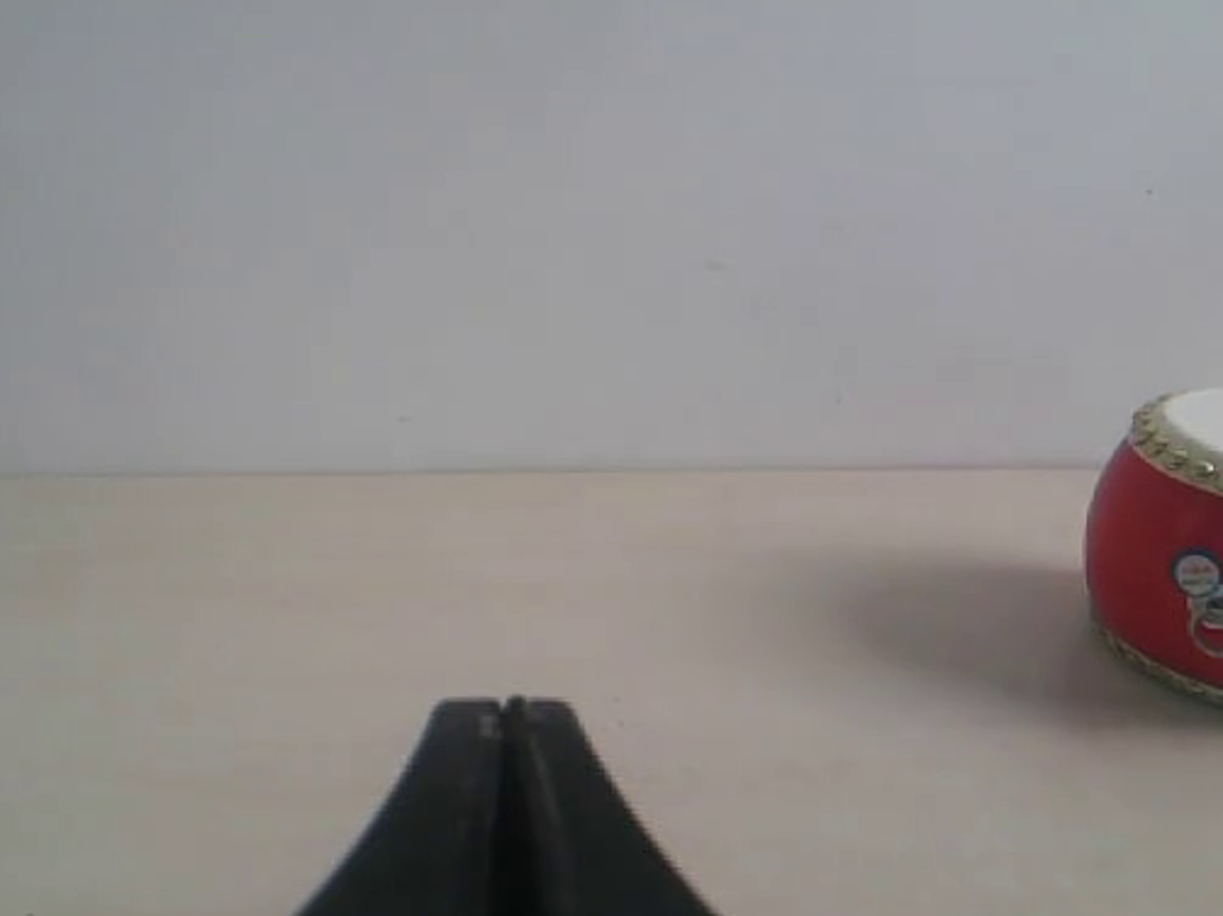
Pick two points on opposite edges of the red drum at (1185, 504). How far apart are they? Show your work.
Physical size ≈ 12.8 cm
Endpoints: (1185, 393), (1185, 690)
Apparent size = 690 − 393 = 297 px
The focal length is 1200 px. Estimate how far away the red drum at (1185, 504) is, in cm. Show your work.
Distance from the camera = focal length × physical size / apparent size = 1200 × 12.8 / 297 = 51.7 cm
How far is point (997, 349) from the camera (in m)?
0.688
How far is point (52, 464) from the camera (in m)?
0.692
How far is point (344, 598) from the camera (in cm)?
56.9
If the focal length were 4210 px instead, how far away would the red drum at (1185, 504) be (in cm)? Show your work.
Distance from the camera = focal length × physical size / apparent size = 4210 × 12.8 / 297 = 181.4 cm
